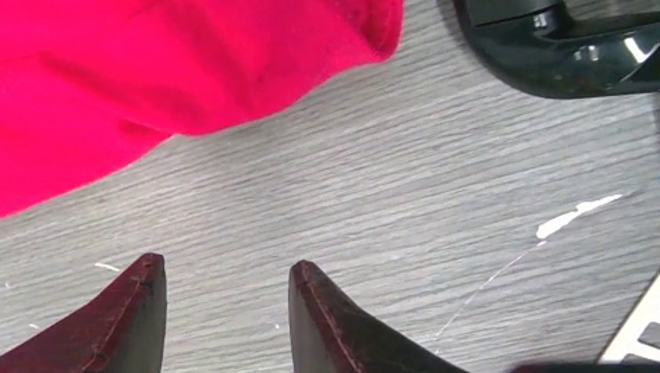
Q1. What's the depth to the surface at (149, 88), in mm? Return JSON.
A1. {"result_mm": 186}

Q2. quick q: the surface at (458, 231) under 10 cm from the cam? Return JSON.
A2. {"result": false}

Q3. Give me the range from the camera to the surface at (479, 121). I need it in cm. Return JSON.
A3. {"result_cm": 19.9}

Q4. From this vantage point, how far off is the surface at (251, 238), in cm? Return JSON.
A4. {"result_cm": 21.9}

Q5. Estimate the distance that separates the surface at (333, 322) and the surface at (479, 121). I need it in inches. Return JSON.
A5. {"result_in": 4.6}

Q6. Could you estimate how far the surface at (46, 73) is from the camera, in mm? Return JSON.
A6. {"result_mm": 186}

